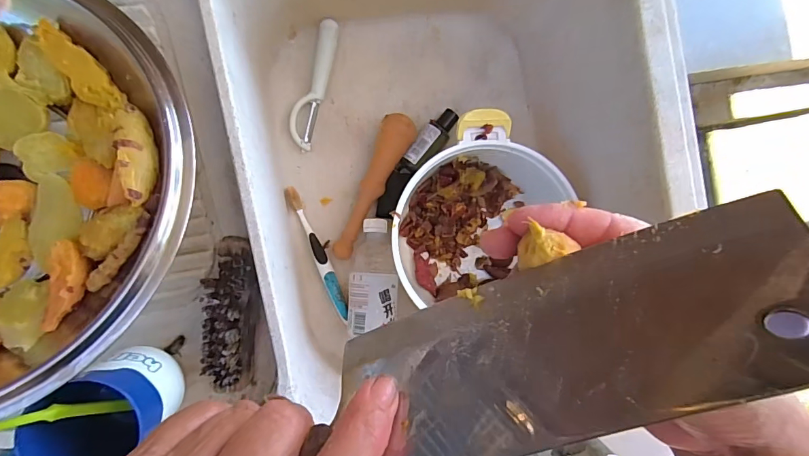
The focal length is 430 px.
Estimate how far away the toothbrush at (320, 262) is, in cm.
52.8
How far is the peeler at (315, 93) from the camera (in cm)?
52.4
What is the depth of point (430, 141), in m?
0.536
